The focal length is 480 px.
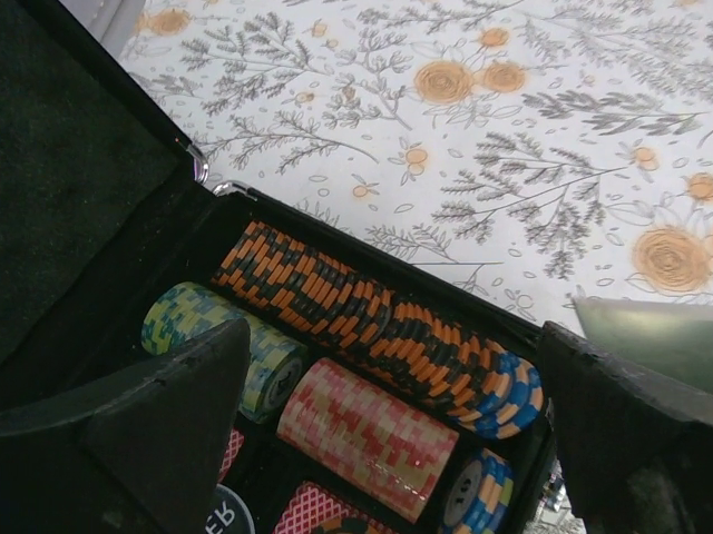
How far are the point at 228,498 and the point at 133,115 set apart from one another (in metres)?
0.18

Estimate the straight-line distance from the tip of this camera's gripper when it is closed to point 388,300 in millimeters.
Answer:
70

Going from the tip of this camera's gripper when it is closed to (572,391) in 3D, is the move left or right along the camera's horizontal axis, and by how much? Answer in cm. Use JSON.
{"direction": "right", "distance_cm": 4.2}

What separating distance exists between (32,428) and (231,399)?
6.8 cm

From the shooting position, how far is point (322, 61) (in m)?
0.34

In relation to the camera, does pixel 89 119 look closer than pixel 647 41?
Yes

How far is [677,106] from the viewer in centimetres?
29.0

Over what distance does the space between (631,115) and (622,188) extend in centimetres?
5.9

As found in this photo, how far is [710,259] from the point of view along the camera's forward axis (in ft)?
0.80

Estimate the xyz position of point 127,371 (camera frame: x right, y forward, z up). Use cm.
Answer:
(-4.9, 10.6, -2.2)

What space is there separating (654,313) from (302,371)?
18.0 cm

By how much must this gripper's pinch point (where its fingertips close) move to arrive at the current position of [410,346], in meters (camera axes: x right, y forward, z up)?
(0.013, 0.058, -0.014)

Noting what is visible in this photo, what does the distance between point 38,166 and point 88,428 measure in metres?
0.19

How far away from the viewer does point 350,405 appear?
19.1 centimetres

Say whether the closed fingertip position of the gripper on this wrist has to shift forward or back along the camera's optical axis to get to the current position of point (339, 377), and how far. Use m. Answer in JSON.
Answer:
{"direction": "forward", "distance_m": 0.052}

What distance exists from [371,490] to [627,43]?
33.1 cm

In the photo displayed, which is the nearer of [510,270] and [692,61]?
[510,270]

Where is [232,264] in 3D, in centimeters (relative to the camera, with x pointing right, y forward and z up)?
(-5.9, 23.5, 0.1)

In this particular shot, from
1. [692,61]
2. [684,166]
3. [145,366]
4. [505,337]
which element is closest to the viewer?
[145,366]

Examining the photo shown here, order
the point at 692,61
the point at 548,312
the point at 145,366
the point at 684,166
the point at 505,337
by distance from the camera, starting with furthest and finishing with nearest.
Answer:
the point at 692,61 → the point at 684,166 → the point at 548,312 → the point at 505,337 → the point at 145,366

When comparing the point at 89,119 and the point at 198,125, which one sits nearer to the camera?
the point at 89,119

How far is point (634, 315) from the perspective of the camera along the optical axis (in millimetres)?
236

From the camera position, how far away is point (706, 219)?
0.830 ft

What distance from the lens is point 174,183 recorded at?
0.26m

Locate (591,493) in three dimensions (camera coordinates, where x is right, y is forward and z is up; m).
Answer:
(0.051, 0.099, -0.049)

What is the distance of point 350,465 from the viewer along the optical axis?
0.18 m

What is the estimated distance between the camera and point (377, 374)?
8.37 inches
